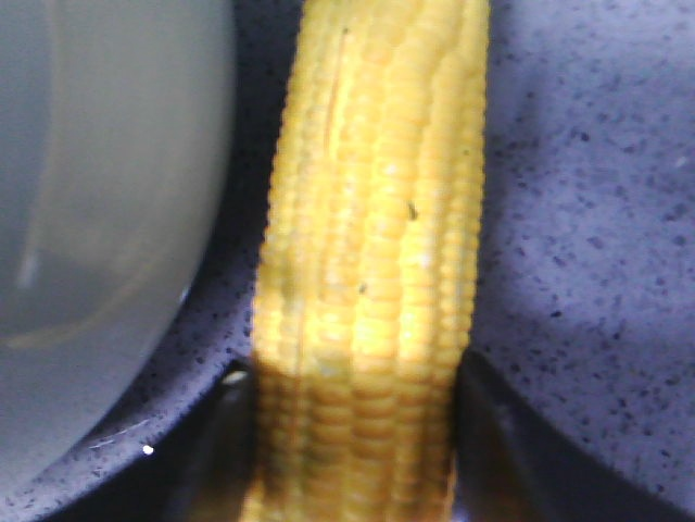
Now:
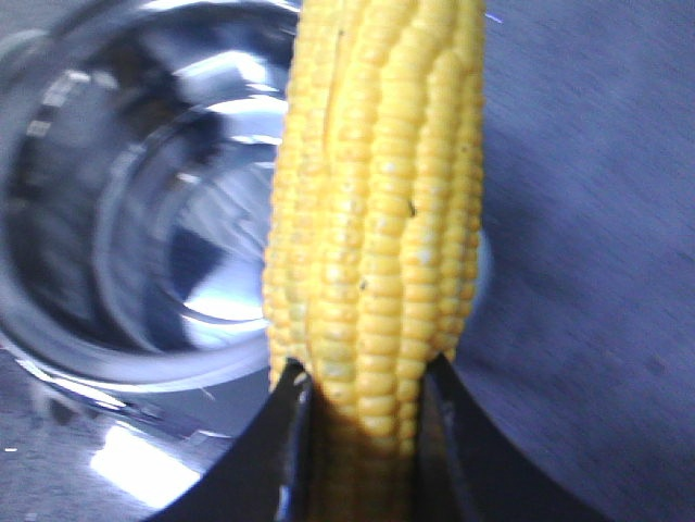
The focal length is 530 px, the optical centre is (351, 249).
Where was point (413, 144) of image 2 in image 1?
moved
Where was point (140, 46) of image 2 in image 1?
out of view
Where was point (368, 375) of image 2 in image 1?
moved
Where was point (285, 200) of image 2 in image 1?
moved
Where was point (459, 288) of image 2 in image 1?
moved
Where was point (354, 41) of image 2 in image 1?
moved
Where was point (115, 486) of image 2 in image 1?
out of view
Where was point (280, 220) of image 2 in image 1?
moved
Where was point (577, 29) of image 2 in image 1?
out of view
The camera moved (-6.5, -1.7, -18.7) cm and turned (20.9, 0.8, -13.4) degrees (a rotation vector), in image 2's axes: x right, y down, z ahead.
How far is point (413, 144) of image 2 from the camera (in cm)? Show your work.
In image 1: it moved, so can't triangulate
Depth ≈ 9.8 cm
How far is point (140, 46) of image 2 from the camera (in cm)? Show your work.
In image 1: out of view, so can't triangulate
Depth ≈ 32.1 cm
